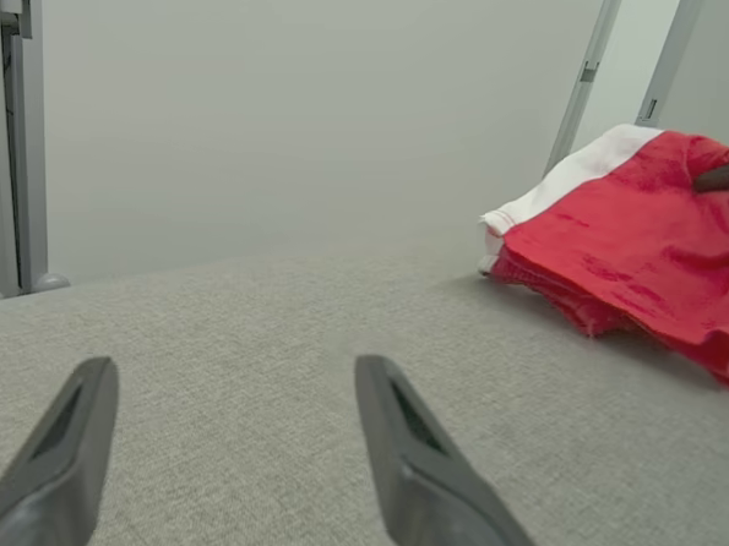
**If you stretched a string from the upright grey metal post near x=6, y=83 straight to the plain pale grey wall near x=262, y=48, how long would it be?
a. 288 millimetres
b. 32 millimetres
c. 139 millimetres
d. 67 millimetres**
a

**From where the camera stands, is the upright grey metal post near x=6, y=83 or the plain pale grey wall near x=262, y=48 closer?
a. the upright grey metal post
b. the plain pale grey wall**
a

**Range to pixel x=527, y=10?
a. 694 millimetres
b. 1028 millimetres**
b

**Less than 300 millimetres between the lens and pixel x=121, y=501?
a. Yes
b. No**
a

